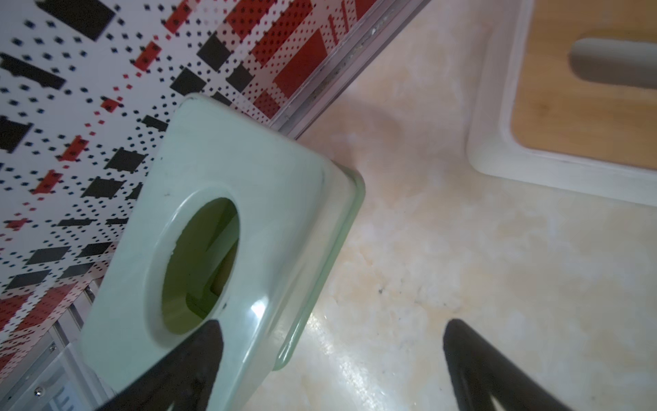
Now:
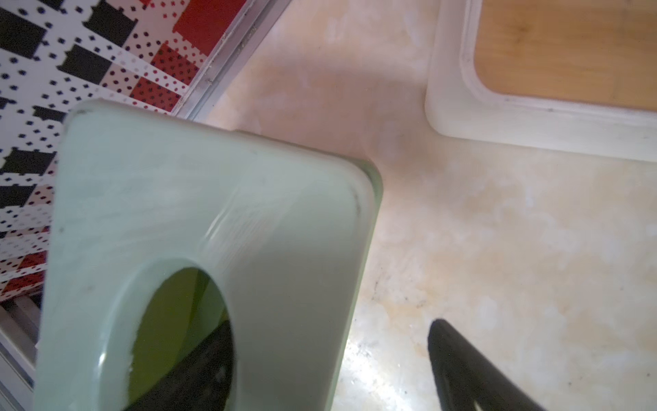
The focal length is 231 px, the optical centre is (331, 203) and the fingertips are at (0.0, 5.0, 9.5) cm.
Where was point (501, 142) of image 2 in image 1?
[528, 181]
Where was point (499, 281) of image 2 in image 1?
[527, 297]
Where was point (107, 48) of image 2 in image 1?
[232, 93]
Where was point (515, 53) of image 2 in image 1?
[539, 122]
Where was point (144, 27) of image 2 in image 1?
[256, 80]
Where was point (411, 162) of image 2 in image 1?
[454, 191]
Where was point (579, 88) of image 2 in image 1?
[586, 148]
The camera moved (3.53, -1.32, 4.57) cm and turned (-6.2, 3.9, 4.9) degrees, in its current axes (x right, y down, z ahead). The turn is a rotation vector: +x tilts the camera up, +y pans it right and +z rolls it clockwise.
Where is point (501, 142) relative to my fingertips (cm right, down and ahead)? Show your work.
Match in image 1: (528, 181)
Lens distortion: small
With the camera's turn undone = (528, 181) rotated by (6.2, -3.9, -4.9) degrees = (502, 142)
Disparity in x = 502 - 501 = 1 px, too small to triangulate
Estimated depth ~ 15.2 cm
Right of the camera ~ 11.1 cm
Down from the camera ~ -3.8 cm
From the fingertips = (right, down, depth) - fingertips = (11.1, -3.8, 15.2) - (0.0, 5.0, 9.5) = (11.1, -8.8, 5.7) cm
Between the fingers? no
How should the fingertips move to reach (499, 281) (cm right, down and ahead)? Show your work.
Match in image 1: (527, 297)
Lens distortion: small
With the camera's turn undone = (527, 297) rotated by (6.2, -3.9, -4.9) degrees = (501, 250)
Disparity in y = 250 - 281 = -31 px
Pixels from centre = 250 - 203 = 47 px
Depth = (focal length * move down - pixels from centre * move ahead) / disparity = (231 * (-1.32) - 47 * 4.57) / (-31) = (-304.92 - 214.79) / (-31) = -519.71 / (-31) = 16.8 cm
Right of the camera ~ 12.2 cm
Down from the camera ~ 5.4 cm
From the fingertips = (right, down, depth) - fingertips = (12.2, 5.4, 16.8) - (0.0, 5.0, 9.5) = (12.2, 0.4, 7.3) cm
Between the fingers? no
